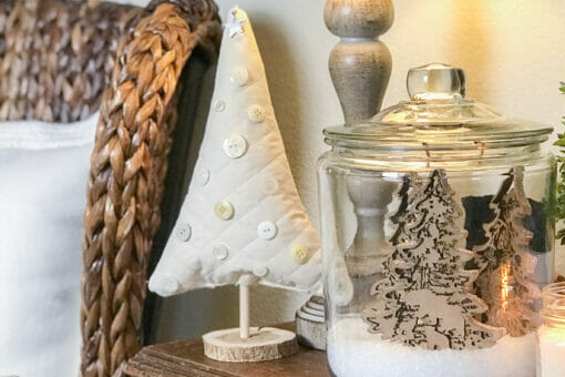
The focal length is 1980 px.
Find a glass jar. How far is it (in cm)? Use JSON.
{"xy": [435, 244], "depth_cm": 142.6}
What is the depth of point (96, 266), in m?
1.86
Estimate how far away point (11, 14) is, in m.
2.07
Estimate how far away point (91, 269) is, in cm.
186.2
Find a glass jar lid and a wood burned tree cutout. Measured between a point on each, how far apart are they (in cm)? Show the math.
Glass jar lid: pixel (439, 120), depth ≈ 147.1 cm
Wood burned tree cutout: pixel (428, 274), depth ≈ 142.6 cm
Gap across the image ≈ 11.2 cm
Depth gap = 147.1 − 142.6 = 4.5 cm
Total distance = √(gap across the image² + depth gap²) = √(11.2² + 4.5²) = 12.1 cm
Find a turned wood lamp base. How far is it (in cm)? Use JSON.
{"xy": [356, 44], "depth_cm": 164.7}
